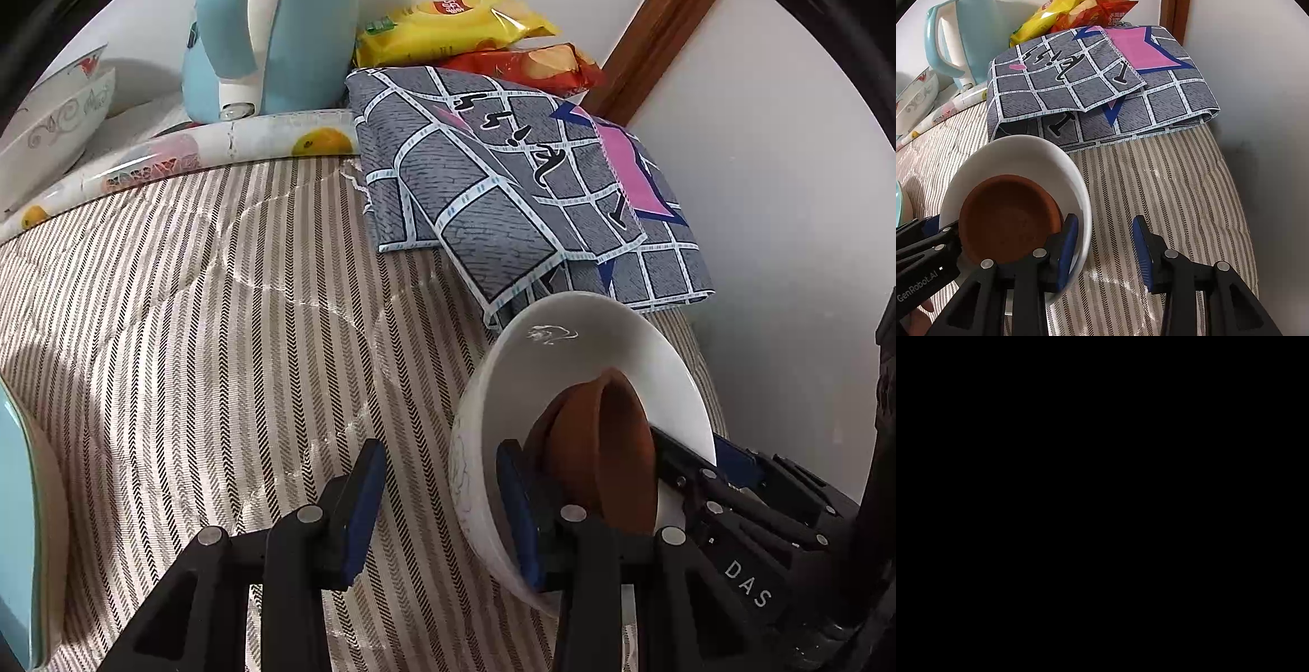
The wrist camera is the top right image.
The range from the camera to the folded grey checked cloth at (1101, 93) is 17 cm.
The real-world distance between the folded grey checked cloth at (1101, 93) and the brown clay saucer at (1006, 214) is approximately 14 cm.
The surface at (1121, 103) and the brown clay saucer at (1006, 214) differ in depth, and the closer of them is the brown clay saucer at (1006, 214).
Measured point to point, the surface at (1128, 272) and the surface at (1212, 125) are 35 cm apart.
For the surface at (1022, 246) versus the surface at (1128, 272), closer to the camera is the surface at (1022, 246).
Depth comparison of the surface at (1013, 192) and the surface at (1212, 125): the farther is the surface at (1212, 125).
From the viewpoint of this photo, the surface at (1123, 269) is 13 cm away.
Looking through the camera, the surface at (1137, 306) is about 11 cm away.
